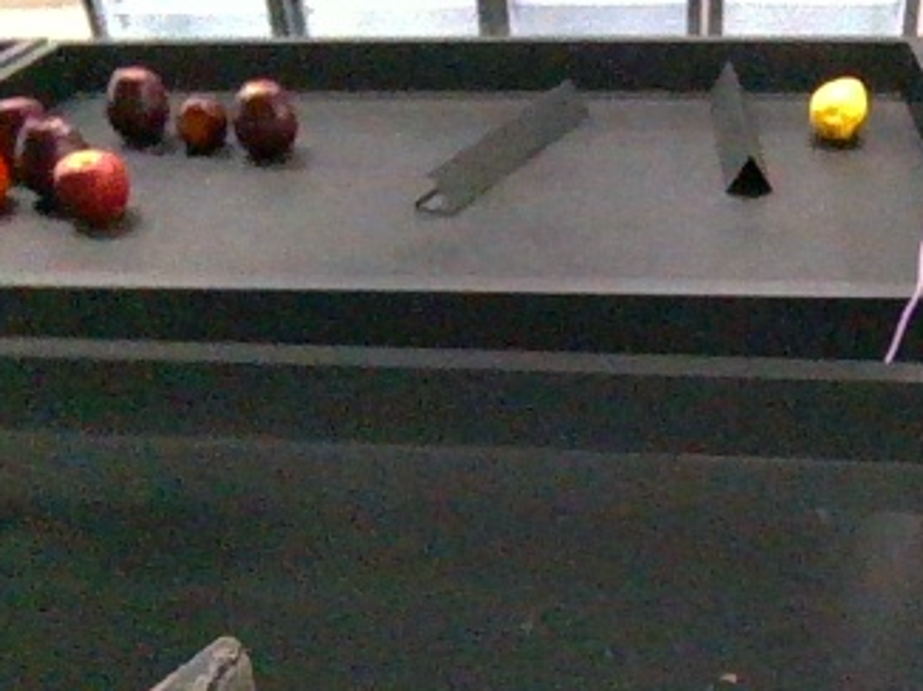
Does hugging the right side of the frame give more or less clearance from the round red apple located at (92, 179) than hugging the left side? More.
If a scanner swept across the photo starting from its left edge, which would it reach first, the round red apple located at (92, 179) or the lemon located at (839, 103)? The round red apple.
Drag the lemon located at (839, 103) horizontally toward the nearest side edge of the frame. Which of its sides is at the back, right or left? Left.
